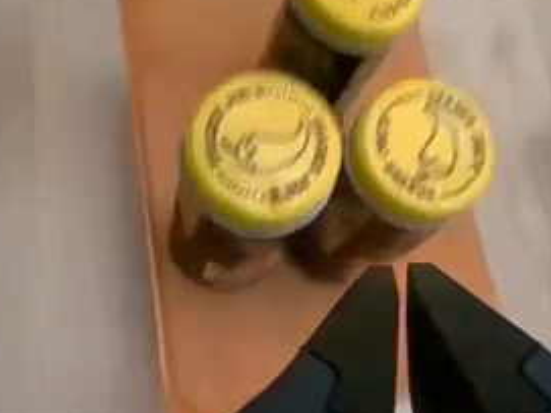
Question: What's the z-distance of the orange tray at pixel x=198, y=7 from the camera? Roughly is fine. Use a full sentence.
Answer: The orange tray at pixel x=198, y=7 has a depth from the camera of 26 centimetres.

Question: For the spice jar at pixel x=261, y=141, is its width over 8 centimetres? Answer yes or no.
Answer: no

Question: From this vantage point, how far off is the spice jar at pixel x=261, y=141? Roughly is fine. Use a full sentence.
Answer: From the lens, the spice jar at pixel x=261, y=141 is about 20 centimetres away.

